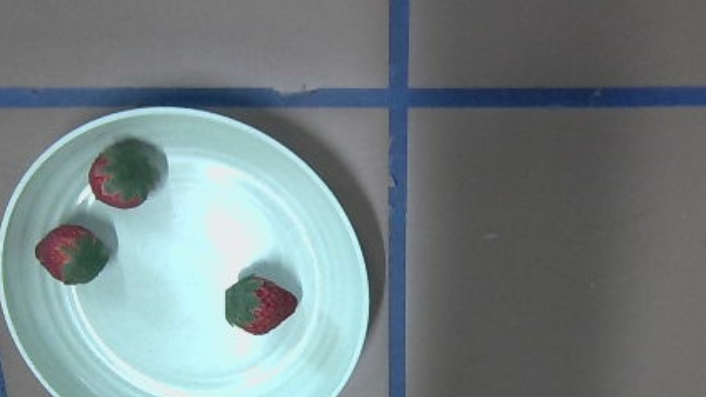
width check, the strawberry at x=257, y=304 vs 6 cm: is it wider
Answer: no
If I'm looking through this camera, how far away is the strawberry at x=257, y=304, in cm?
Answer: 40.7
